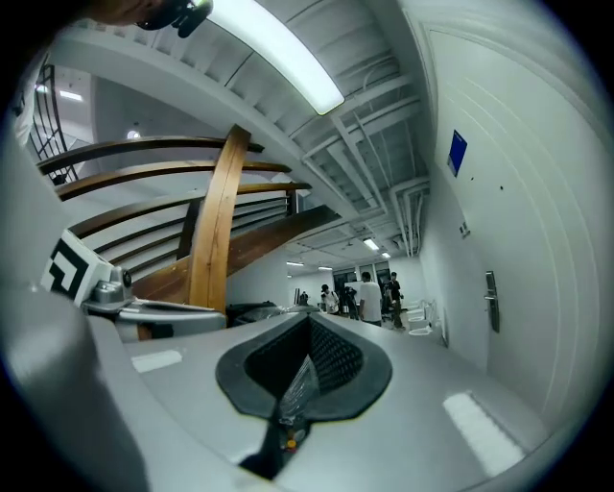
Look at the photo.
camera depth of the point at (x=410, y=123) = 97 centimetres
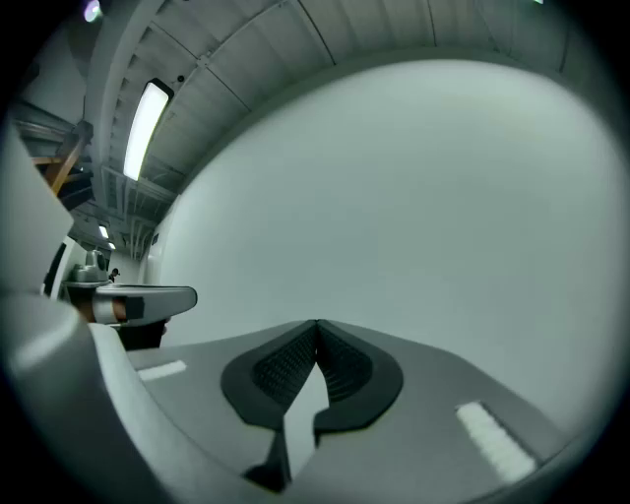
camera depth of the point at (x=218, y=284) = 41 centimetres
